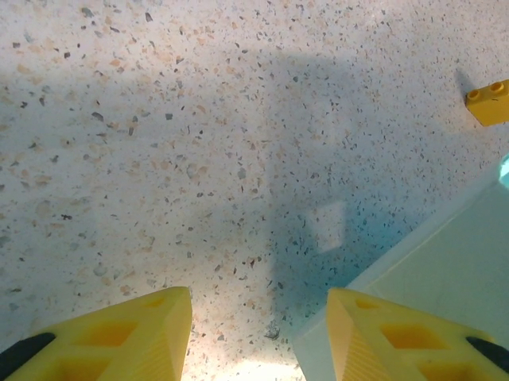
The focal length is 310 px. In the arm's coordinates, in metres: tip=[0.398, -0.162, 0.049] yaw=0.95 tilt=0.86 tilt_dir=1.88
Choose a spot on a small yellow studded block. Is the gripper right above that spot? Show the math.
Small yellow studded block: at (488, 102)
Where the gripper would land: (206, 289)
Error right in the image: about 0.245 m
Error up in the image: about 0.138 m
Image right, in the arm's axes = (cos(yaw), sin(yaw)) = (cos(0.95), sin(0.95)) = (0.582, 0.813)
Image up, in the arm's axes = (-sin(yaw), cos(yaw)) = (-0.813, 0.582)
Move = error right * image right + error up * image up = 0.245 * (0.582, 0.813) + 0.138 * (-0.813, 0.582) = (0.030, 0.280) m
Goal = tip + move = (0.398, -0.162) + (0.030, 0.280) = (0.428, 0.118) m
Distance to move = sqrt(0.030^2 + 0.280^2) = 0.282 m
Lined up (within 0.02 m)? 0.282 >= 0.02, so no
